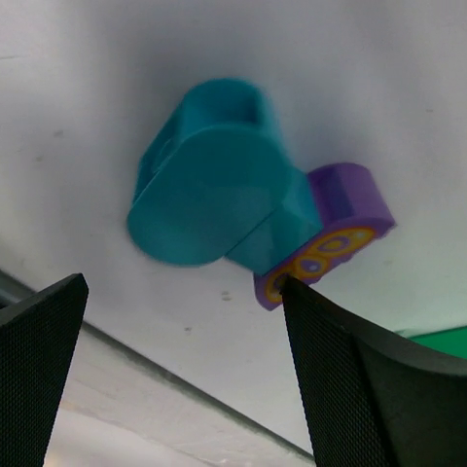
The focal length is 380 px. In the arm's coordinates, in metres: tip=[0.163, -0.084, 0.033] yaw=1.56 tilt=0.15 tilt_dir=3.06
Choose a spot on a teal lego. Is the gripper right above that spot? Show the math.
Teal lego: at (214, 190)
Going straight down, the gripper lands at: (185, 225)
Gap right in the picture ≈ 0.011 m
Gap up in the picture ≈ 0.045 m
Picture right, in the arm's axes = (cos(yaw), sin(yaw)) = (cos(1.56), sin(1.56)) = (0.011, 1.000)
Picture up, in the arm's axes = (-sin(yaw), cos(yaw)) = (-1.000, 0.011)
Move = gap right · picture right + gap up · picture up = 0.011 · (0.011, 1.000) + 0.045 · (-1.000, 0.011) = (-0.045, 0.011) m
Goal = tip + move = (0.163, -0.084) + (-0.045, 0.011) = (0.118, -0.073) m
Length of the move = √((-0.045)² + 0.011²) = 0.046 m
Lined up (within 0.02 m)? 0.046 ≥ 0.02, so no
